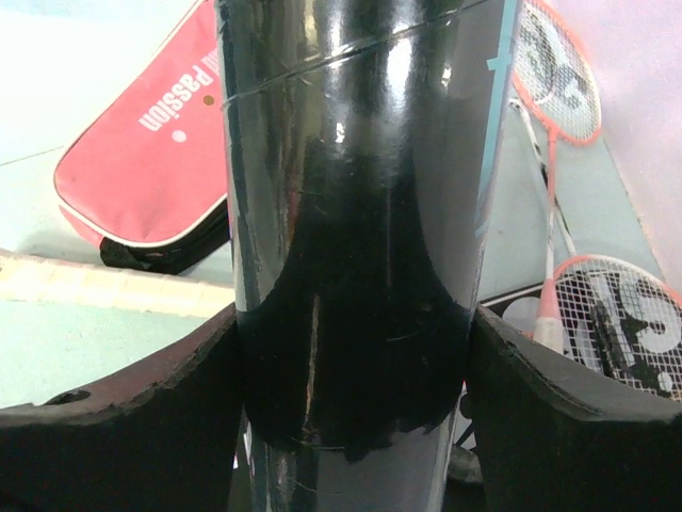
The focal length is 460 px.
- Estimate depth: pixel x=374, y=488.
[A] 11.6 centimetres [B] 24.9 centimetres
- A
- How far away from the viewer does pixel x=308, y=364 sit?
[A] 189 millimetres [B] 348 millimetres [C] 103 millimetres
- C
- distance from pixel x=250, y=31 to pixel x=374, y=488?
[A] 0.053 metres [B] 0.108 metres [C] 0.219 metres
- B
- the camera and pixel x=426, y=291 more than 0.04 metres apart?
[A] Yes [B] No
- A
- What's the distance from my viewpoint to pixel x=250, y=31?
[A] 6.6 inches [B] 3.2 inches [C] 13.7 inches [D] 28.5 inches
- B
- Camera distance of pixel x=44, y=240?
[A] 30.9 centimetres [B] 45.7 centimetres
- A
